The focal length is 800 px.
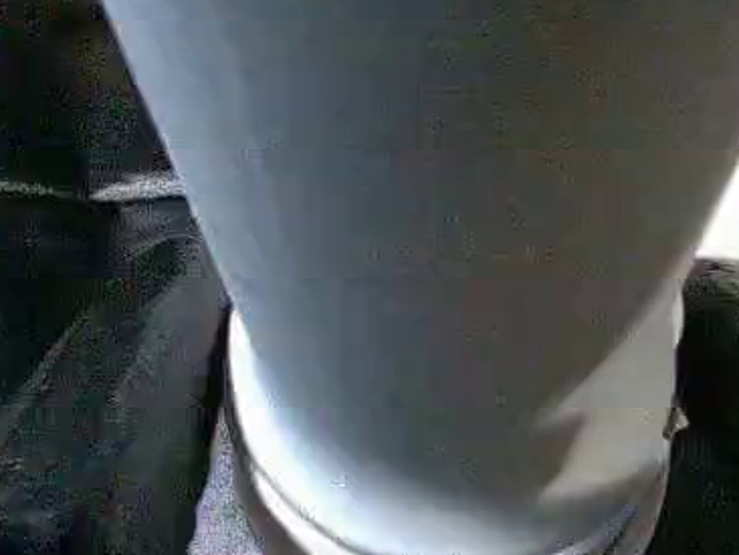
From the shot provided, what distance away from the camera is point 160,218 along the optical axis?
0.161 metres

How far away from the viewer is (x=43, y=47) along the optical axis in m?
0.185

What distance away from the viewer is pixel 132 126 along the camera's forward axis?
0.173 meters

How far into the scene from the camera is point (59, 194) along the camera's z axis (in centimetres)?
16.4

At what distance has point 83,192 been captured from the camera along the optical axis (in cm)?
16.4

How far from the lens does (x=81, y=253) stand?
157mm

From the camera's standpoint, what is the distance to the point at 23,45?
0.186 metres

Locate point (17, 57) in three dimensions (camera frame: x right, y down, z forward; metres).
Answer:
(-0.082, -0.051, 0.184)

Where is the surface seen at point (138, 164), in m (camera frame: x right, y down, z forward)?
(-0.048, -0.024, 0.167)

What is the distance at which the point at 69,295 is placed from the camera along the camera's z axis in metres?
0.153
